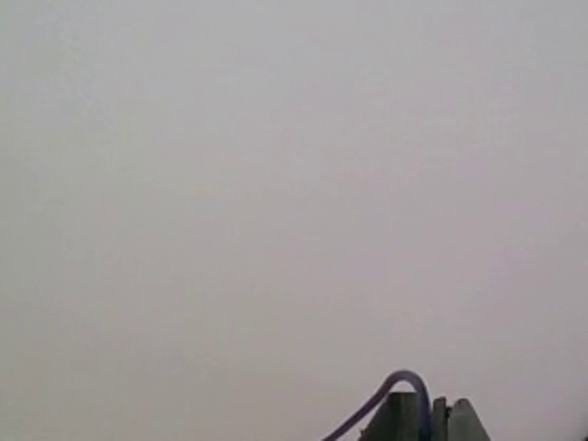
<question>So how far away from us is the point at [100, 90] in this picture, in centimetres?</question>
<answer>~60.5 cm.</answer>
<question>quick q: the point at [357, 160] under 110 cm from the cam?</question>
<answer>Yes.</answer>
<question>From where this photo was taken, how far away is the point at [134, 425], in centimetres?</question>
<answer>~77.1 cm.</answer>
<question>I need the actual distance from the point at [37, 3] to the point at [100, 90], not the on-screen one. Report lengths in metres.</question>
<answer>~0.068 m.</answer>
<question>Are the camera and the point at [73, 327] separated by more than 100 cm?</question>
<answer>No.</answer>
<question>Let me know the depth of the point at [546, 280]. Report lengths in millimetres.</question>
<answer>~884 mm.</answer>
